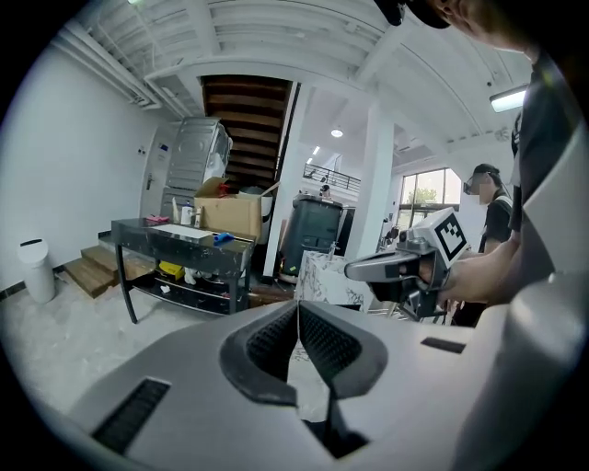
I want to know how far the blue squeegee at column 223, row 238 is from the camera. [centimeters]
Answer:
79.7cm
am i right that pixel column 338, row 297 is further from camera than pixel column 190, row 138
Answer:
No
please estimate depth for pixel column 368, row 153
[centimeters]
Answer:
128.3cm
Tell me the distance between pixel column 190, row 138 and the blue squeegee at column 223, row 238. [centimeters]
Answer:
130.7cm
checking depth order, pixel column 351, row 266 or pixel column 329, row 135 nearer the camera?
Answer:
Pixel column 351, row 266
